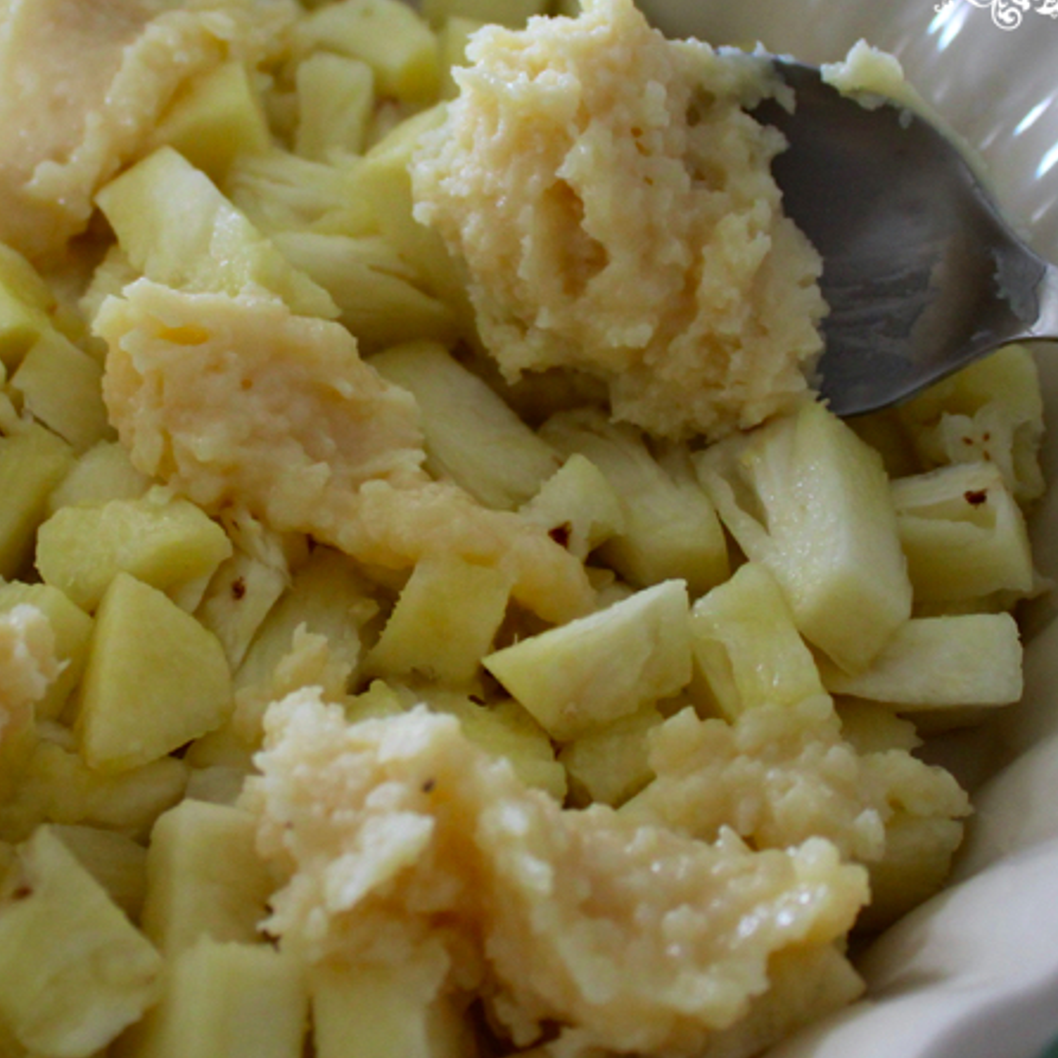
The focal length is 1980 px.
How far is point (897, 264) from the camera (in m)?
0.241
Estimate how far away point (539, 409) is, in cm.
25.5
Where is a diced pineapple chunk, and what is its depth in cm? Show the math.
Pixel: (817, 527)
Edge pixels: (762, 428), (881, 648)
Span in the image = √((881 - 762)² + (648 - 428)²) = 250 px
Actual span ≈ 2.9 cm
Distance from the camera = focal length · actual span / span in the image = 1980 · 2.9 / 250 = 23.0 cm
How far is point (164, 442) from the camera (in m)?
0.227
